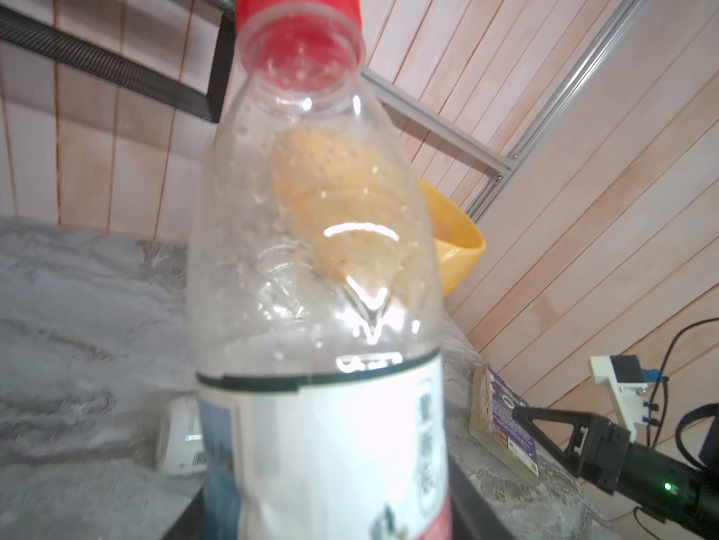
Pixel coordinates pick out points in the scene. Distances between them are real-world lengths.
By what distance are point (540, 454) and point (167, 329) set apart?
0.724 meters

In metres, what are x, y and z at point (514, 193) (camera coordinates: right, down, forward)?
(0.408, -0.189, 0.850)

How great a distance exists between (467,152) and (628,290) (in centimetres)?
42.5

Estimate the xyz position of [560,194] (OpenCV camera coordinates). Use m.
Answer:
(0.476, -0.168, 0.773)

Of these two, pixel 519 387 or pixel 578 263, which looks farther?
pixel 519 387

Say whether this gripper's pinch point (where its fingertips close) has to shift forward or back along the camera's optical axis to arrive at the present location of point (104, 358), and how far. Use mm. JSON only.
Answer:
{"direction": "forward", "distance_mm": 244}

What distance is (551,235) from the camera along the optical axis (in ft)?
2.561

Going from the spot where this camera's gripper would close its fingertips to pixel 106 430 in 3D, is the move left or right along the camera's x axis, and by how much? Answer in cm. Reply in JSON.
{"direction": "left", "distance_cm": 25.4}

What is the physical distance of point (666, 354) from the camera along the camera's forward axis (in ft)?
2.001

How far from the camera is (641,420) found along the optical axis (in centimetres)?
36.3

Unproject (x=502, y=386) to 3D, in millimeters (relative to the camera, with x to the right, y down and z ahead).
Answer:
(313, 243, 694)

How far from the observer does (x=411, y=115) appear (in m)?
0.607

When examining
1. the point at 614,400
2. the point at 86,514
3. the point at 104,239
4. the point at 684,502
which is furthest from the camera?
the point at 104,239

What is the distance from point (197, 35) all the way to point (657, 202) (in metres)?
0.865

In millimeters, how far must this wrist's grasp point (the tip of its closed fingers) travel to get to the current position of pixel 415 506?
40

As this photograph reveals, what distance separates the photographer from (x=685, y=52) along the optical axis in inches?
25.19

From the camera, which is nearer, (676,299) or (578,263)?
(676,299)

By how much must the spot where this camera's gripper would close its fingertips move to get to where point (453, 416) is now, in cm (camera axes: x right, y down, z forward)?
(18.2, 20.5, 48.6)

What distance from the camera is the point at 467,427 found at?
57.6 centimetres

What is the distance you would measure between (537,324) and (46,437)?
0.904 metres

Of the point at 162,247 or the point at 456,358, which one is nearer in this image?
the point at 162,247

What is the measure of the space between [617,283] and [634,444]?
435 millimetres

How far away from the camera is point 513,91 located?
2.388 ft

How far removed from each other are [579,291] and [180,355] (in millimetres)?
814

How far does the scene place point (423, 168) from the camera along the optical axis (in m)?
0.760

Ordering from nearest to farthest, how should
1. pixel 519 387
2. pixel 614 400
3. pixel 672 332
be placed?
pixel 614 400
pixel 672 332
pixel 519 387

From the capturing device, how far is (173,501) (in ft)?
0.909
